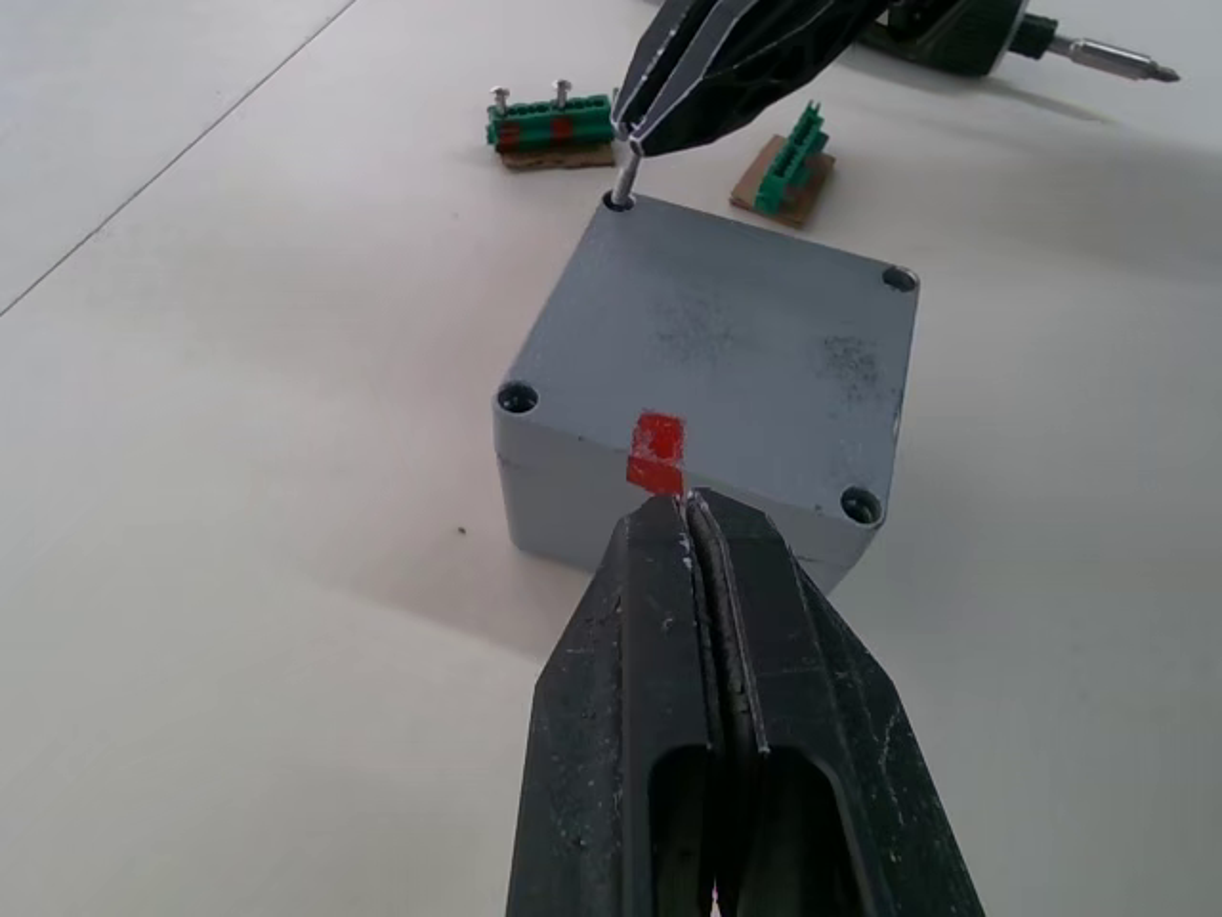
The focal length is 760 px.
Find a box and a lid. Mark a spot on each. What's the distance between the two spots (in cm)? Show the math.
Box: at (571, 518), depth ≈ 16.1 cm
Lid: at (726, 344), depth ≈ 14.9 cm
Gap in the image plane ≈ 4.7 cm
Depth gap = 16.1 - 14.9 = 1.2 cm
Straight-line distance = √(gap in the image plane² + depth gap²) = √(4.7² + 1.2²) = 4.9 cm
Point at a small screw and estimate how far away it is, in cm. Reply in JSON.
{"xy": [627, 174], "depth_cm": 16.8}
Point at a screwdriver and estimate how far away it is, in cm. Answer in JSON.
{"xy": [991, 29], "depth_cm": 30.2}
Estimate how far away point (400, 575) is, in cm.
17.9
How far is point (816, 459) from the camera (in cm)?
13.5
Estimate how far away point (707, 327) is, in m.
0.15
